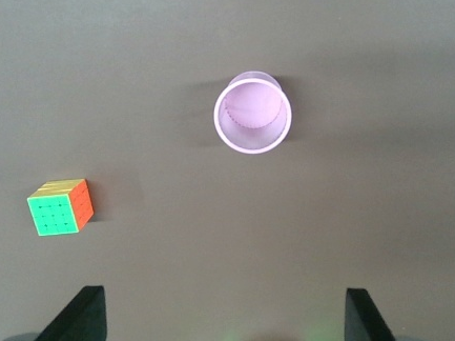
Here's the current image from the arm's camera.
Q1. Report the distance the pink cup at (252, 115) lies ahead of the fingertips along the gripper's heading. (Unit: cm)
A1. 41.4

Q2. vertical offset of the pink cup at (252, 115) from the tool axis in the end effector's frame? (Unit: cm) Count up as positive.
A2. 8.9

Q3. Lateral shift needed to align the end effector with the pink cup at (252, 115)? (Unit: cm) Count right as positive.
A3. 1.2

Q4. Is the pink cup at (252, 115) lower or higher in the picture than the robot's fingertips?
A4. higher

